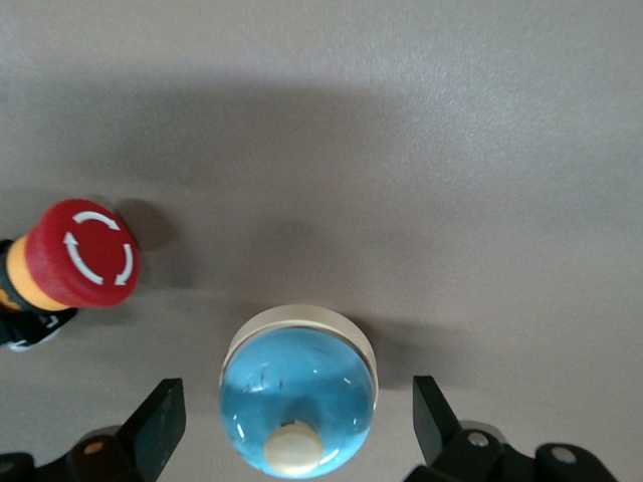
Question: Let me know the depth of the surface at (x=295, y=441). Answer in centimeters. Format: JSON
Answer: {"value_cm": 12.7}

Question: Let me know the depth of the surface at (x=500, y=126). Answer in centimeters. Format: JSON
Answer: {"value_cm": 13.2}

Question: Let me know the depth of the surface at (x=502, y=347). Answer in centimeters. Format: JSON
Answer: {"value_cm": 15.8}

